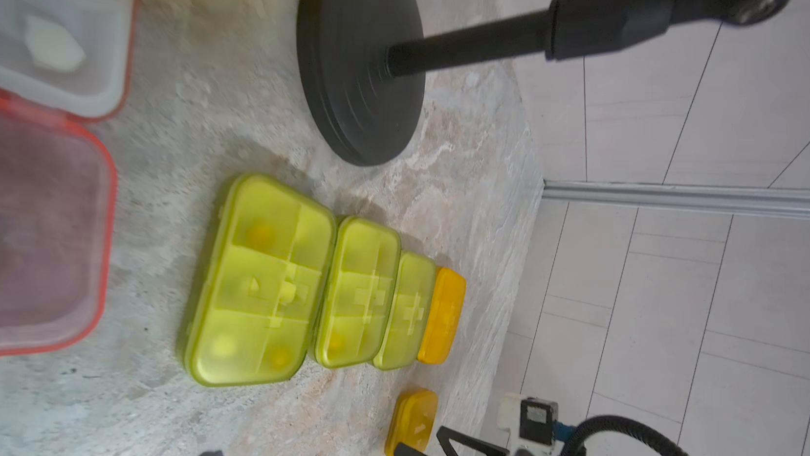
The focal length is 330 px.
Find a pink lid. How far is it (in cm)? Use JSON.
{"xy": [12, 175], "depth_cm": 10.0}
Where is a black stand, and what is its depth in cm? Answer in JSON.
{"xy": [367, 57], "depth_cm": 18.5}
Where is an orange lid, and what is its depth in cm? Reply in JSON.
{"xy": [452, 283], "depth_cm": 33.8}
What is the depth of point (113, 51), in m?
0.108
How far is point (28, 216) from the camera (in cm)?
10.5
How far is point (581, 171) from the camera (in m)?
0.630
